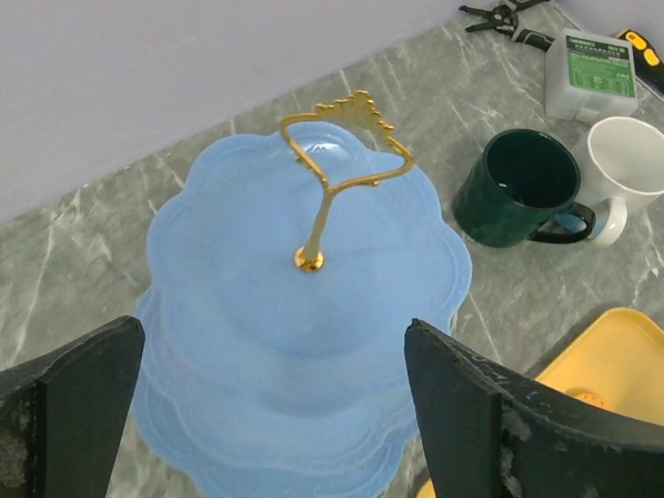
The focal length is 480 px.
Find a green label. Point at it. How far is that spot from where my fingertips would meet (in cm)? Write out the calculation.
Where the fingertips would meet: pixel (271, 326), depth ≈ 14.9 cm
Green label: pixel (597, 60), depth ≈ 55.0 cm
Ahead = object depth - fingertip depth = 55.0 - 14.9 = 40.1 cm
Right of the fingertips ≈ 36.3 cm
Down from the fingertips ≈ -26.0 cm
Distance = sqrt(ahead^2 + right^2 + down^2) = sqrt(40.1^2 + 36.3^2 + (-26.0)^2) = 60.0 cm
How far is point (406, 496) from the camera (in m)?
0.390
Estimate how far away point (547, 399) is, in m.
0.085
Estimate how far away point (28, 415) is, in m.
0.085
